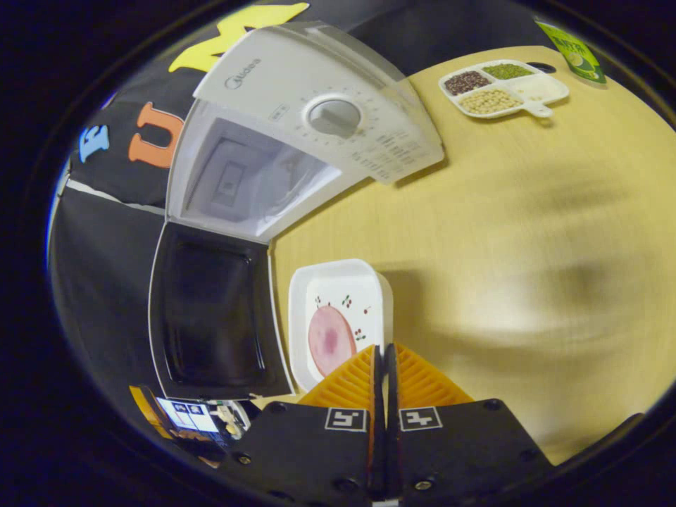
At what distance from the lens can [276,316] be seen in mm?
396

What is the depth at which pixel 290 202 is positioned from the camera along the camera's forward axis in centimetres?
35.3

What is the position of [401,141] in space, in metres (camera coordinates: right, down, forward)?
(0.050, -0.109, 0.167)

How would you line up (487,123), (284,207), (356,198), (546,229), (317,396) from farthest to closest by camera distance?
(284,207)
(356,198)
(487,123)
(546,229)
(317,396)

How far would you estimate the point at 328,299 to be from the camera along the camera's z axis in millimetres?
215

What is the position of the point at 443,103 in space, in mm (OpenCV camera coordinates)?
(130, -234, 219)

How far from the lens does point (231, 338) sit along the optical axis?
338 millimetres

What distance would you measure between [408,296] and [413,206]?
0.356 ft

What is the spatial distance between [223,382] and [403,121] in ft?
1.463

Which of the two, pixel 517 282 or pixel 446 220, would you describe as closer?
pixel 517 282

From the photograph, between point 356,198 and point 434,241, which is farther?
point 356,198

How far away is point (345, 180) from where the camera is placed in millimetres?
278

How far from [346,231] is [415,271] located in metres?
0.125

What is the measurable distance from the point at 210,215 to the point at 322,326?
32.4 centimetres

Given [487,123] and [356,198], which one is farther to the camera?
[356,198]

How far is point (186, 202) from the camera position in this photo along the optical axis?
0.313 m

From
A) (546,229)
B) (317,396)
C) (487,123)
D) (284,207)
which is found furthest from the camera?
(284,207)

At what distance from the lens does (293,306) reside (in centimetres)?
24.2

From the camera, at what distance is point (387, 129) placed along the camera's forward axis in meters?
0.153

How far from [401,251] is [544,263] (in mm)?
144

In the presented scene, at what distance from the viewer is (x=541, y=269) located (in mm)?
122

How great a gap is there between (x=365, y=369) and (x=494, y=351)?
117 millimetres

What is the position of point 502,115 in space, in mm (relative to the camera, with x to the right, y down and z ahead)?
(163, -171, 148)
